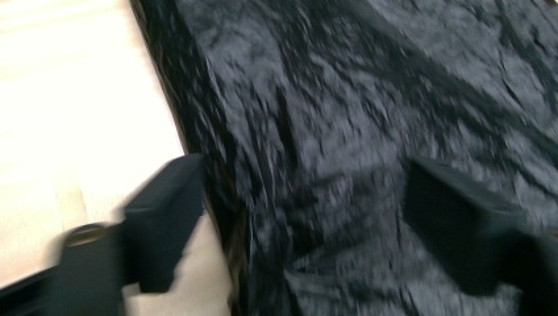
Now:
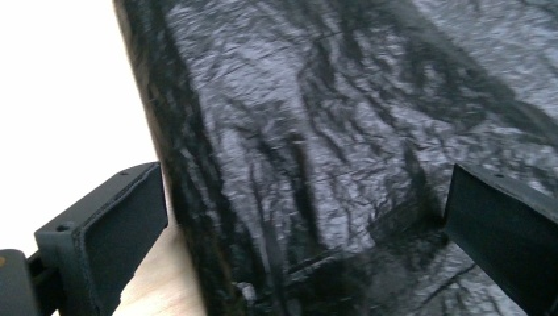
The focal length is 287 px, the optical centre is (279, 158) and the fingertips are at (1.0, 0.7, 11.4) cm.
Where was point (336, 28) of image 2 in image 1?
[307, 17]
